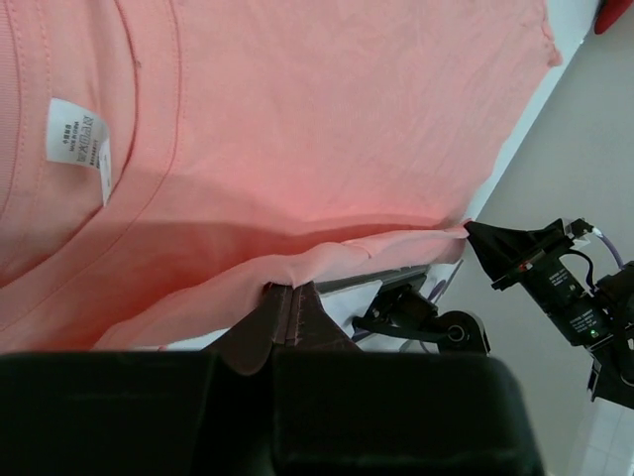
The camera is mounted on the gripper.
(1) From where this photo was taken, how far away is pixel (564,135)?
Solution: From where the picture was taken, pixel (564,135) is about 692 mm away.
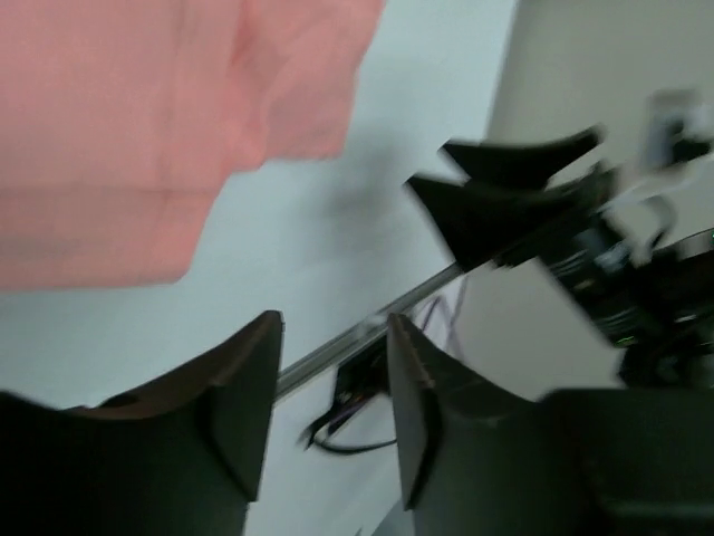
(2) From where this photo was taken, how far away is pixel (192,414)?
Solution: From where the picture was taken, pixel (192,414) is about 77 mm away.
